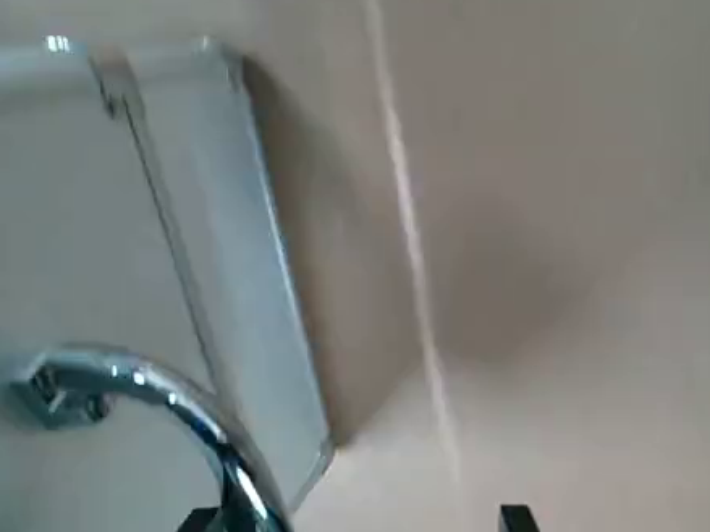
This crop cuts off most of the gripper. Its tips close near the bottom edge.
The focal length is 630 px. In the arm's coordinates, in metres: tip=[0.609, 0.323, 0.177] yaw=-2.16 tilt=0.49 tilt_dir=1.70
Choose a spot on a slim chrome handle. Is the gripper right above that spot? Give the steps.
Slim chrome handle: at (76, 377)
Where the gripper would land: (516, 276)
Offset right in the picture ≈ -0.073 m
Offset up in the picture ≈ 0.033 m (as if seen from straight overhead; perspective puts the point's pixel below the landing spot)
Picture right, in the arm's axes = (cos(yaw), sin(yaw)) = (cos(-2.16), sin(-2.16)) = (-0.556, -0.831)
Picture up, in the arm's axes = (-sin(yaw), cos(yaw)) = (0.831, -0.556)
Move = offset right × picture right + offset up × picture up = -0.073 × (-0.556, -0.831) + 0.033 × (0.831, -0.556) = (0.068, 0.042) m
Target = tip + move = (0.609, 0.323) + (0.068, 0.042) = (0.677, 0.365) m
Distance to move = √(0.068² + 0.042²) = 0.080 m
Lined up (within 0.02 m)? 0.080 ≥ 0.02, so no
